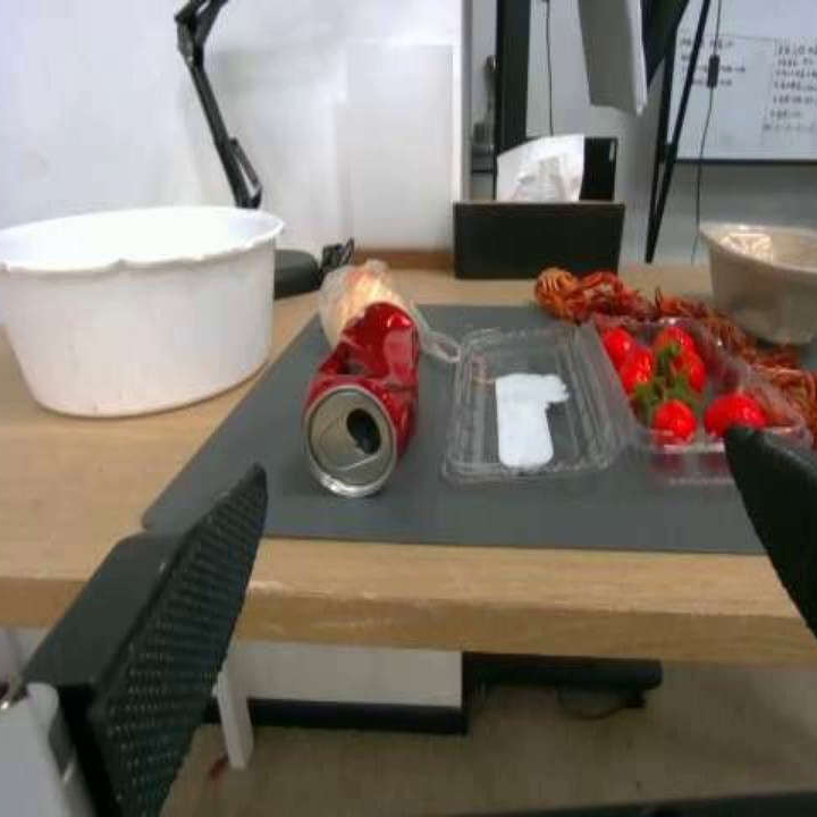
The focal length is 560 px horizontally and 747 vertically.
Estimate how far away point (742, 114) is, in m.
2.531
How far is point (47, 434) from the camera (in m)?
0.402
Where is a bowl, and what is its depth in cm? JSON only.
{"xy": [137, 310], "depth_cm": 38.5}
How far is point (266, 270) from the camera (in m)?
0.463
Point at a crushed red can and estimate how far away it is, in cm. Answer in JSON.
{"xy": [361, 406], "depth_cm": 30.4}
